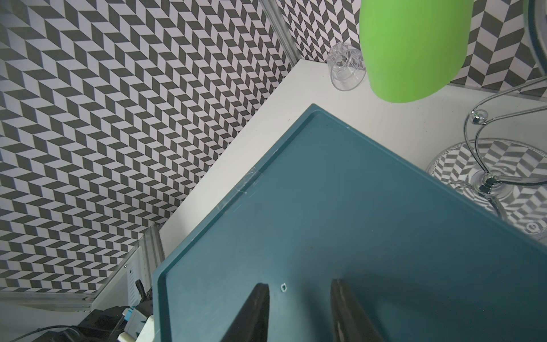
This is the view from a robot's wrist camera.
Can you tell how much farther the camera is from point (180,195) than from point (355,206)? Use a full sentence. With point (355,206) set to zero depth, point (180,195) sits at 24.5 in.
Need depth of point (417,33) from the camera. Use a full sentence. The range from the camera to point (417,33) is 5.8 in.
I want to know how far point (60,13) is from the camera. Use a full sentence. The image puts point (60,13) at a depth of 15.9 in.
